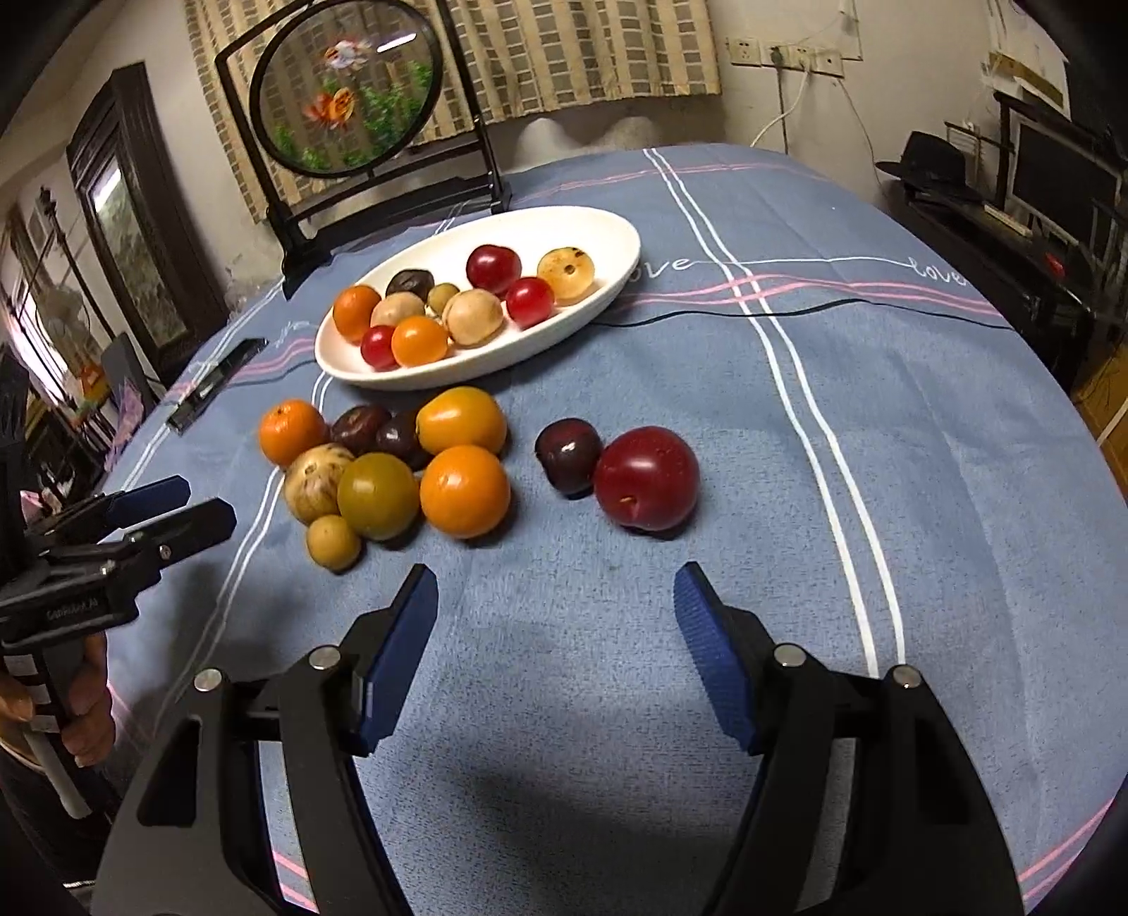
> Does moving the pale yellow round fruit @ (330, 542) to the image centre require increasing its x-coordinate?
yes
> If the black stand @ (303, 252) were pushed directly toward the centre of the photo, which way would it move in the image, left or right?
right
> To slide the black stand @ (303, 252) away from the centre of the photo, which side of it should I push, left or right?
right
